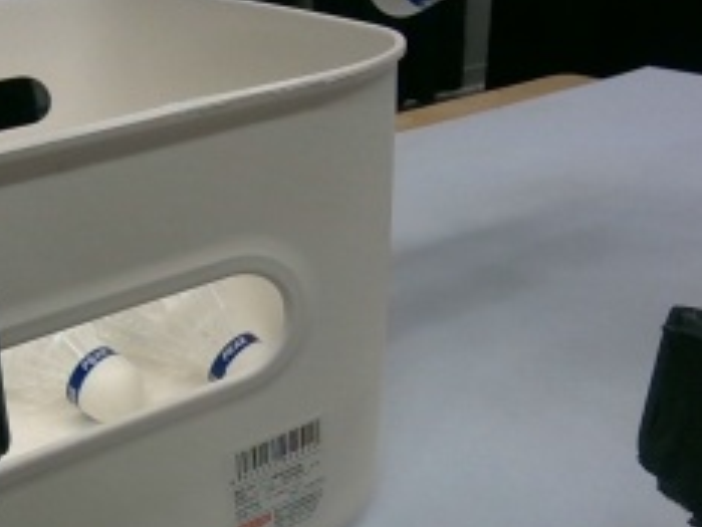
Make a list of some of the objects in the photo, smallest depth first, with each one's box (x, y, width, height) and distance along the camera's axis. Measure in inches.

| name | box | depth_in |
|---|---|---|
| white shuttlecock | [3, 325, 142, 97] | 11.7 |
| white shuttlecock | [99, 286, 172, 96] | 12.0 |

